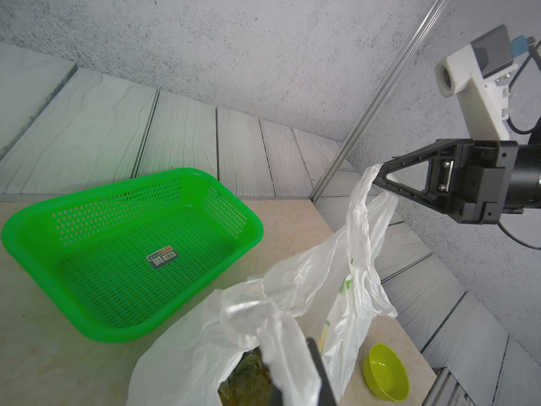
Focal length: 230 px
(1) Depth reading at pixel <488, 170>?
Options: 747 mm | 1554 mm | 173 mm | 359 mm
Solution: 173 mm
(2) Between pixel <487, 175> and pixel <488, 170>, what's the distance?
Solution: 4 mm.
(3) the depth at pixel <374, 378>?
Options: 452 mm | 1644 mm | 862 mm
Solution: 452 mm
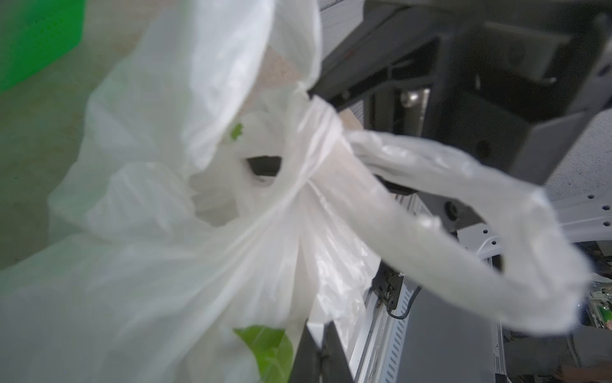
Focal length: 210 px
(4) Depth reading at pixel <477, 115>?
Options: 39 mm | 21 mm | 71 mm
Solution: 71 mm
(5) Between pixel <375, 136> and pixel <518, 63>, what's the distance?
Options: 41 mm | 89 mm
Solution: 41 mm
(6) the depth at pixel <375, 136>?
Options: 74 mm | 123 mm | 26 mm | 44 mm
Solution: 74 mm
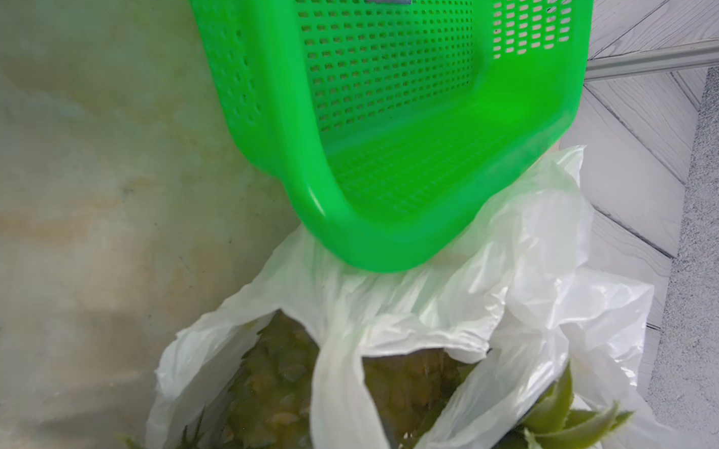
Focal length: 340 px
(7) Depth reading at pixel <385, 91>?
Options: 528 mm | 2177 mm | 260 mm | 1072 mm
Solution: 260 mm
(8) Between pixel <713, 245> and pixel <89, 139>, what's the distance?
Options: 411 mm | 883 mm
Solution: 883 mm
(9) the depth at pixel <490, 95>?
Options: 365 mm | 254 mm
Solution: 365 mm
